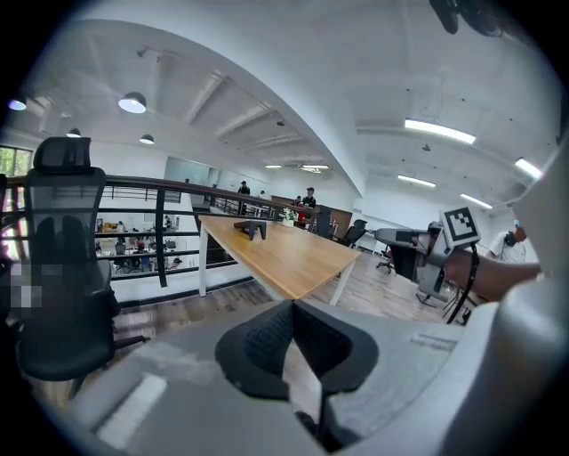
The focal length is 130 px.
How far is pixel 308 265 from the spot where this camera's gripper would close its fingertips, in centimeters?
48.2

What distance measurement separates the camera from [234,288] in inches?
54.44

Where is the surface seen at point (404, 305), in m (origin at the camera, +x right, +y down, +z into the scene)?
(2.040, 1.290, 1.728)

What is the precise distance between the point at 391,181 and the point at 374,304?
4.790m

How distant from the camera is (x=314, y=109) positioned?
155.7cm

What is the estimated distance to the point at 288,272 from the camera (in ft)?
1.566

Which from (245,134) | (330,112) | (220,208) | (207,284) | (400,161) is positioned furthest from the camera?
(220,208)

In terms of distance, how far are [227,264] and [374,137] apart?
437.2cm

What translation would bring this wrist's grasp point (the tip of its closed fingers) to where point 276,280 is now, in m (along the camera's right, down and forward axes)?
(-0.040, 0.100, 0.297)

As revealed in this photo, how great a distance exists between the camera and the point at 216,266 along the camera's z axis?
1314 mm

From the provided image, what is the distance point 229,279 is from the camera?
1401 mm

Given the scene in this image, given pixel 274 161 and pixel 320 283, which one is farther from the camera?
pixel 274 161

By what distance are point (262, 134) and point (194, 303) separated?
5394 mm

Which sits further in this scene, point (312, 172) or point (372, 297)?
point (312, 172)

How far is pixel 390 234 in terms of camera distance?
0.205 metres

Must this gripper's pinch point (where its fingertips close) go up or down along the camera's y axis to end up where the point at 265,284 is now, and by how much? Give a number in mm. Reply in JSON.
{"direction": "down", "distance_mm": 124}

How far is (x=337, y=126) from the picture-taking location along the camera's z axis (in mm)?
2135

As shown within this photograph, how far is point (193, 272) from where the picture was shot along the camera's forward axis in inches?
47.56

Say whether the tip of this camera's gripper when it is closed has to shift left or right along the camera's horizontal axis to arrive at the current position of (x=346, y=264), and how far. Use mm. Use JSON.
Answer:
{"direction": "right", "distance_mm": 327}

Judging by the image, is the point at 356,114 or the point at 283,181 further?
the point at 283,181

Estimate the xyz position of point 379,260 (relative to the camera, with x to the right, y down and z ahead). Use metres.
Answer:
(3.373, 1.076, 4.321)

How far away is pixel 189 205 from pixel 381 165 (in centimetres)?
670.7

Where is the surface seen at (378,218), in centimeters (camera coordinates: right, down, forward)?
(356.8, -49.1, 467.6)

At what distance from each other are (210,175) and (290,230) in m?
6.551

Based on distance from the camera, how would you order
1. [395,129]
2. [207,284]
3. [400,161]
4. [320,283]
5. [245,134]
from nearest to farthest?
1. [320,283]
2. [207,284]
3. [395,129]
4. [400,161]
5. [245,134]

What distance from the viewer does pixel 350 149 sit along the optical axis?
112.17 inches

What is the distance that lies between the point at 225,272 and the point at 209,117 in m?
5.346
